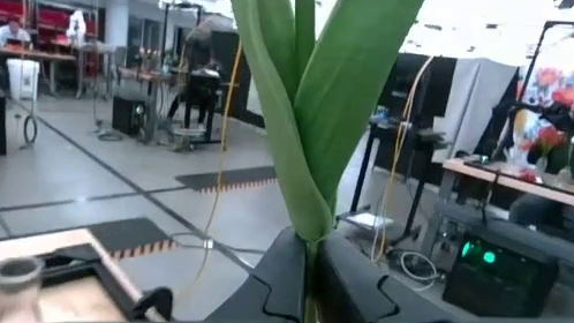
Query: What's the camera depth reading for the spot at pixel x=557, y=87?
Result: The distance from the camera to the spot at pixel x=557, y=87 comes out to 3.02 m.
Query: If I'm looking through this camera, how far away is the spot at pixel x=30, y=260?
Result: From the lens, the spot at pixel x=30, y=260 is about 0.39 m away.
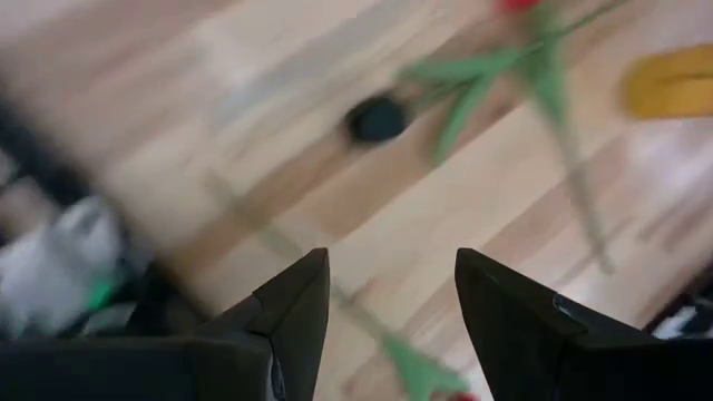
Query: What's the camera depth reading for the spot at pixel x=545, y=16?
Result: The distance from the camera to the spot at pixel x=545, y=16 comes out to 0.32 m.
Query: If I'm looking through this camera, how far away is the spot at pixel x=214, y=105?
Result: From the lens, the spot at pixel x=214, y=105 is about 0.24 m away.
